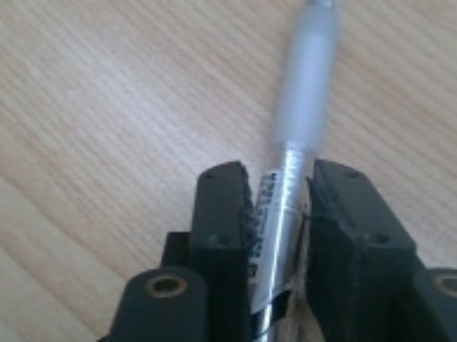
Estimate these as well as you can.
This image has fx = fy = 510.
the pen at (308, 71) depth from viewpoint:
120 mm
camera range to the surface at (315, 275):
87 mm
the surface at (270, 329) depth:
85 mm
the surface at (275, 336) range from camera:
85 mm
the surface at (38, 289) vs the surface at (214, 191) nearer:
the surface at (214, 191)
